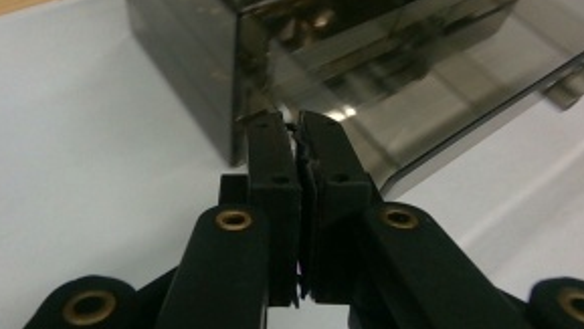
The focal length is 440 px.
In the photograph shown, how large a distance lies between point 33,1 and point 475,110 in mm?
340

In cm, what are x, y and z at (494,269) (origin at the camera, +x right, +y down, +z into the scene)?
(10.0, 5.2, 23.3)

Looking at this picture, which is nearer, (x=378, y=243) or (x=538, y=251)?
(x=378, y=243)

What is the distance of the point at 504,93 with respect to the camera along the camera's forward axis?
0.31 m

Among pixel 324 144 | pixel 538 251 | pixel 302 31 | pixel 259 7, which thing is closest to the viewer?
pixel 324 144

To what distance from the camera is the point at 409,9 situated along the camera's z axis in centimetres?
20.9

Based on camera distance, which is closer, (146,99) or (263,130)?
(263,130)

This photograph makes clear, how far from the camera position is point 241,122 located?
0.21m

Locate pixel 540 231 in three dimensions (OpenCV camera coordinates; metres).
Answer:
(0.132, 0.035, 0.250)

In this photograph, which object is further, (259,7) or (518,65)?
(518,65)

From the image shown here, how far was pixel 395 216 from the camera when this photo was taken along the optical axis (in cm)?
7.9

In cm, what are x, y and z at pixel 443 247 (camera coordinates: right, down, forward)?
(2.3, 1.2, 7.0)

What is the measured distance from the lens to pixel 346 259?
0.08 m

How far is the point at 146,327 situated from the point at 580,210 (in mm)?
269

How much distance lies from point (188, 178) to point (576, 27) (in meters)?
0.24

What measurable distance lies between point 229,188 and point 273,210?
1.4cm

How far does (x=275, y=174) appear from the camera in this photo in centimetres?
8.3

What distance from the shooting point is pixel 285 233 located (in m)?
0.08

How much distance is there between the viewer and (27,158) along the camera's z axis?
0.23 metres

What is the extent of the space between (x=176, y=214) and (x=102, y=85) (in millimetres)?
104

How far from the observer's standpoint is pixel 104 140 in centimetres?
24.1

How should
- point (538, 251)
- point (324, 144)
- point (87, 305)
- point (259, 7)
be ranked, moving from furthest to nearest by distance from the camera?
point (538, 251)
point (259, 7)
point (324, 144)
point (87, 305)
